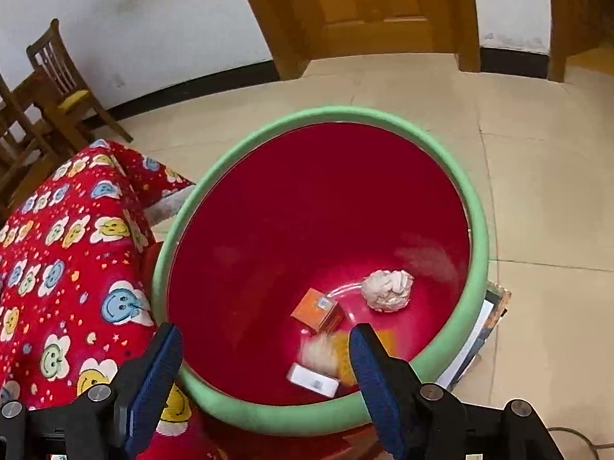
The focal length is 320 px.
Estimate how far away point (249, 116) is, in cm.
140.0
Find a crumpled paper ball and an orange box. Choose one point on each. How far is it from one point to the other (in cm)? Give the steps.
Crumpled paper ball: at (388, 288), depth ≈ 35.4 cm
Orange box: at (317, 309), depth ≈ 38.6 cm
Gap in the image plane ≈ 8.3 cm
Depth gap = 38.6 − 35.4 = 3.2 cm
Total distance = √(gap in the image plane² + depth gap²) = √(8.3² + 3.2²) = 8.9 cm
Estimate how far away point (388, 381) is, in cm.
7.9
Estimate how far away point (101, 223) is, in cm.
25.0
